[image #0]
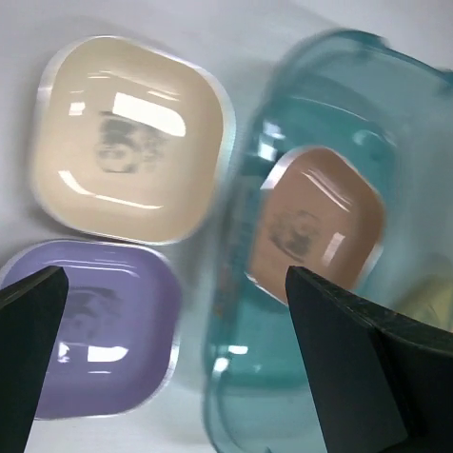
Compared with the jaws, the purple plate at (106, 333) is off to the left.
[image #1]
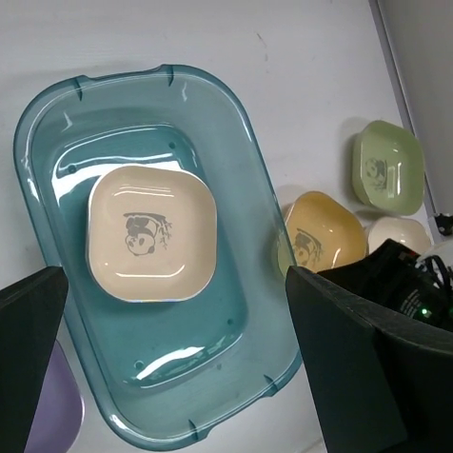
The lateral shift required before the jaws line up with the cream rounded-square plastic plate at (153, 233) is 3.4 cm left.
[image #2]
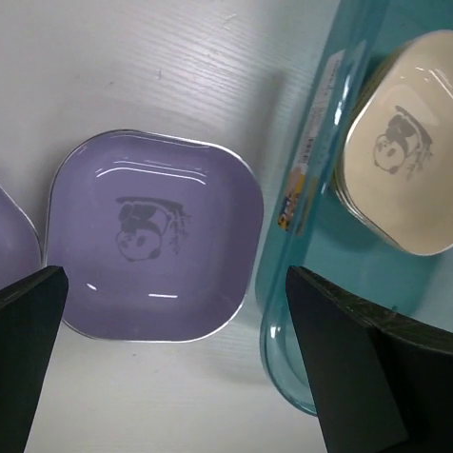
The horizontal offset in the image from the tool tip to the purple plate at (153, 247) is 2.1 cm left.
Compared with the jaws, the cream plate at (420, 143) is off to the right.
